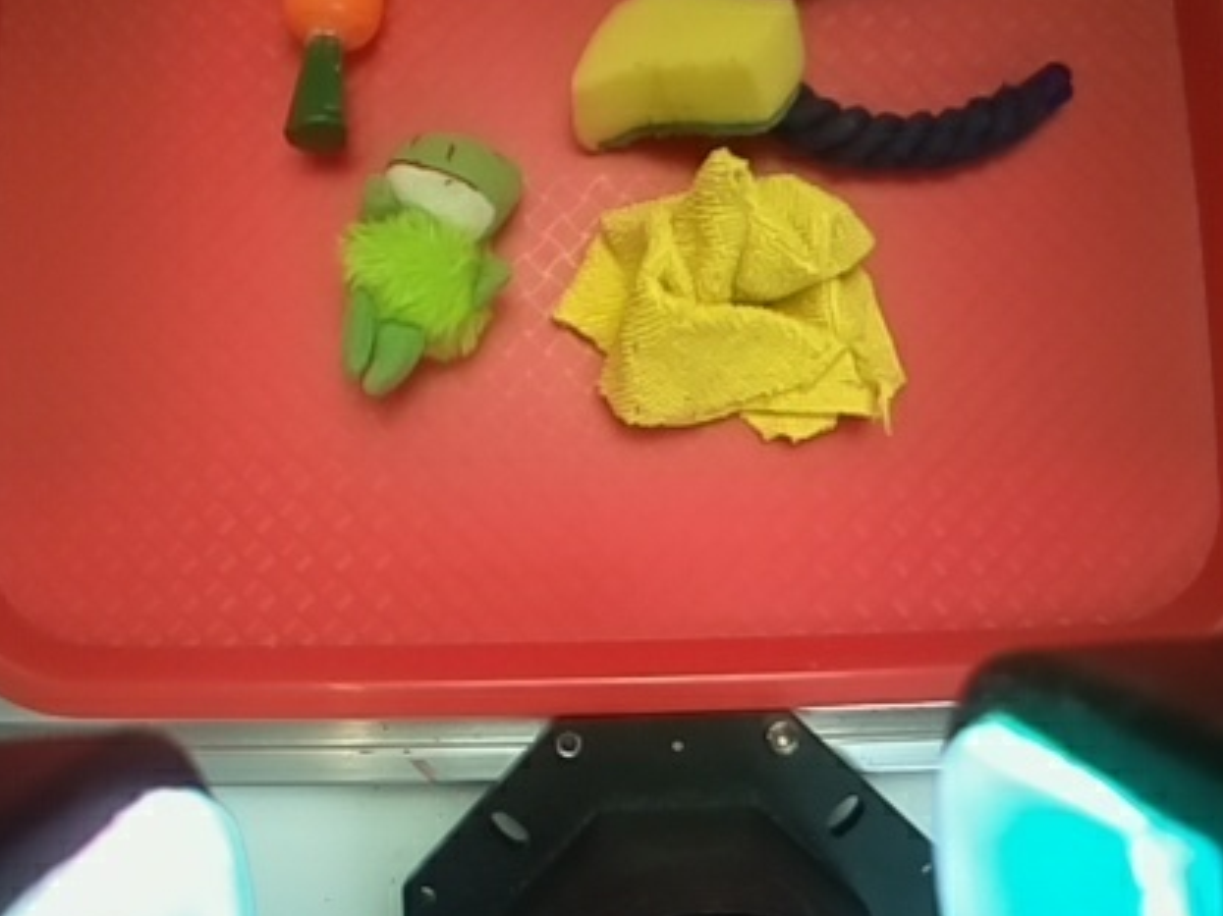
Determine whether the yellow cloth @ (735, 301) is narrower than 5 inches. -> yes
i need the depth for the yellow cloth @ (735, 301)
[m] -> ~0.268 meters
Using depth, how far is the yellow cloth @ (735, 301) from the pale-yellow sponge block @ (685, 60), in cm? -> ~6.4 centimeters
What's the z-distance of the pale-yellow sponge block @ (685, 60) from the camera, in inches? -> ~9.8 inches
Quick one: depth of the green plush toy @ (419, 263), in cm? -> ~25.4 centimeters
